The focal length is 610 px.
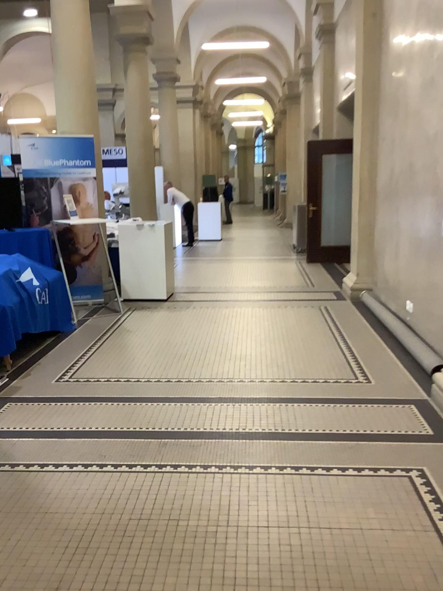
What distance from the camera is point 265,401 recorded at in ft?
13.3

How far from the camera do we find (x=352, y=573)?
2.28m

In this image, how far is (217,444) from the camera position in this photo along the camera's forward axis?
344cm

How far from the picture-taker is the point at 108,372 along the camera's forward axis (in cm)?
467

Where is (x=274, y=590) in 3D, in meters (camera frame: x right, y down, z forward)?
(0.19, 1.07, 2.19)

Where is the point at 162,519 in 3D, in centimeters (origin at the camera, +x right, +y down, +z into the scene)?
(-26, 99, 266)

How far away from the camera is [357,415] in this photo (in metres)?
3.78

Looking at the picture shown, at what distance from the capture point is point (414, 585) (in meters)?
2.21

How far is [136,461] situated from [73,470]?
13.0 inches

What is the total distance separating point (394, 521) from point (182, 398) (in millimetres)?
1872

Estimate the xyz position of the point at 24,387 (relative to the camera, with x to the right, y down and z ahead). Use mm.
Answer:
(-1425, 665, 4365)

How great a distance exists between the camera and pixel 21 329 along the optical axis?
4.94 meters

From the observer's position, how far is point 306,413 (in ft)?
12.7

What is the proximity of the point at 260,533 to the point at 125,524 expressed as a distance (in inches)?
23.0

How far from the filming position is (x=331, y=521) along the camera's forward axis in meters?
2.63
